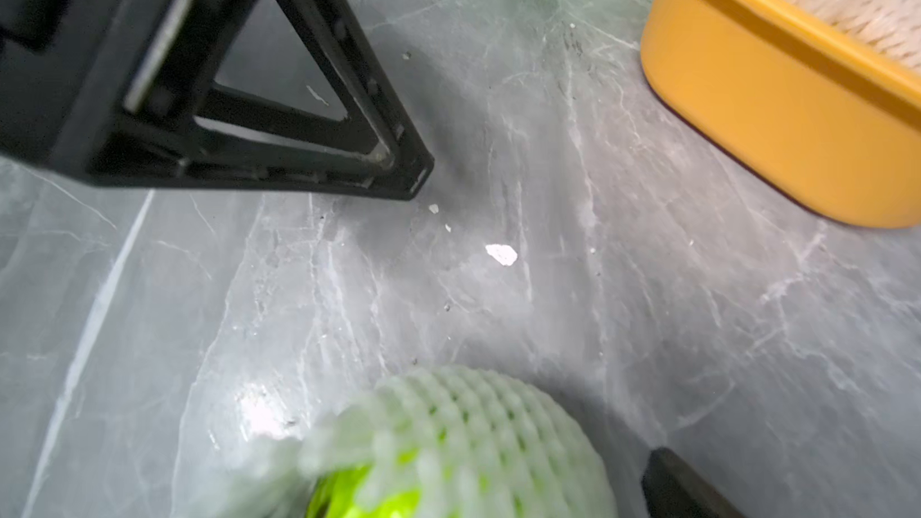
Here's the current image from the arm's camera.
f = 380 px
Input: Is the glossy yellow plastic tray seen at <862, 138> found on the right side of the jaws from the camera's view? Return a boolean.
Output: true
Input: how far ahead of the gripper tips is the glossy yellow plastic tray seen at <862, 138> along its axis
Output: Only counting the approach direction, the glossy yellow plastic tray seen at <862, 138> is forward of the fingertip plane by 6.5 centimetres.
